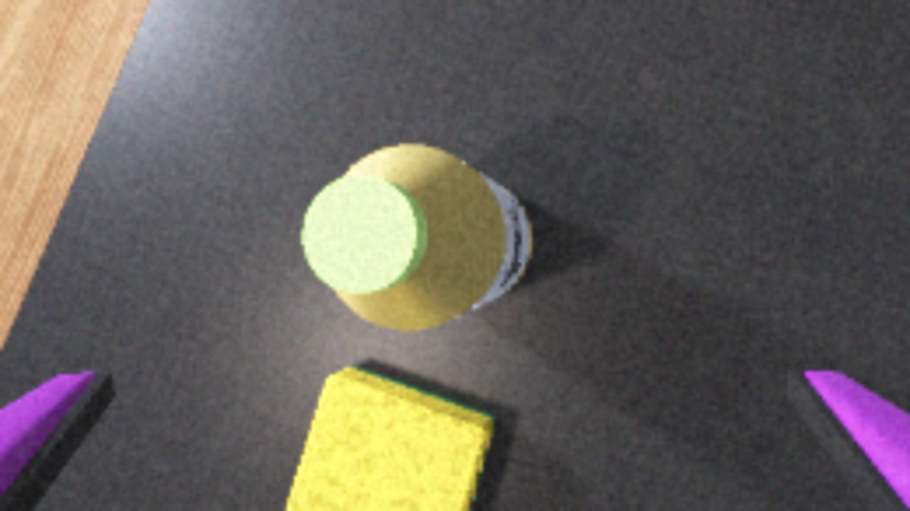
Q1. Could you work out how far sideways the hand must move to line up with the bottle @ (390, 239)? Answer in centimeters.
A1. 1.6 cm left

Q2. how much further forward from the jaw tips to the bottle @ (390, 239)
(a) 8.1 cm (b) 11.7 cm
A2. a

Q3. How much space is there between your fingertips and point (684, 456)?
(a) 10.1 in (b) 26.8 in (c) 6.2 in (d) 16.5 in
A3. a

